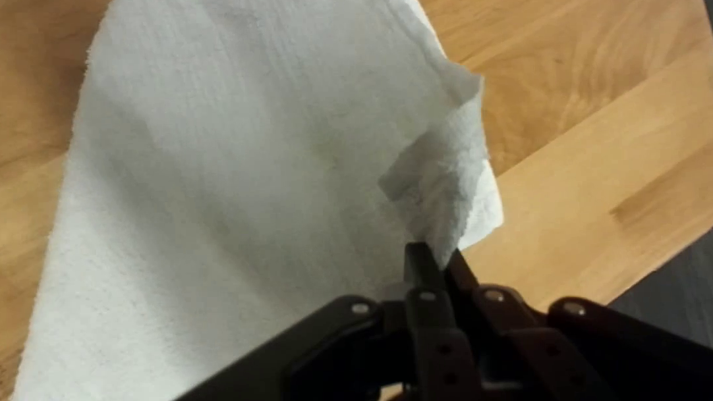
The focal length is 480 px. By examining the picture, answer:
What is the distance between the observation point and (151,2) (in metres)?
0.225

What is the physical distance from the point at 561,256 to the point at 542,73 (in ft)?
0.458

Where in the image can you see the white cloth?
(239,182)

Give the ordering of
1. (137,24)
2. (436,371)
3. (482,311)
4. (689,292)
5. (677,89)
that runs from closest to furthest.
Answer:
(436,371) < (482,311) < (137,24) < (677,89) < (689,292)

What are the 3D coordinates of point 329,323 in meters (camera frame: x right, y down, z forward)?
(-0.006, 0.029, 0.113)

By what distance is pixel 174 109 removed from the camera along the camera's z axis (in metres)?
0.226

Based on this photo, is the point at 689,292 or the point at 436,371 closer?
the point at 436,371

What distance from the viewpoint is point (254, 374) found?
9.4 cm

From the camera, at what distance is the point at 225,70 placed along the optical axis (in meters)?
0.229

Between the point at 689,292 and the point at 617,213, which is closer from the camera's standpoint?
the point at 617,213

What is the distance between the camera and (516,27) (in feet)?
1.105

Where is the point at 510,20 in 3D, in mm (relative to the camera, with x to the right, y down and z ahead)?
(105, -123, 334)

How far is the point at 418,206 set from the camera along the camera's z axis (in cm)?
18.4

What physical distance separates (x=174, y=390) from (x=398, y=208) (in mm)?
147

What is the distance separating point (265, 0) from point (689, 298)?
1924 millimetres

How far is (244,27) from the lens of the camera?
0.229 metres

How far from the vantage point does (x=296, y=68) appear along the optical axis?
0.751 ft

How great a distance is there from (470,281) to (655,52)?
335mm
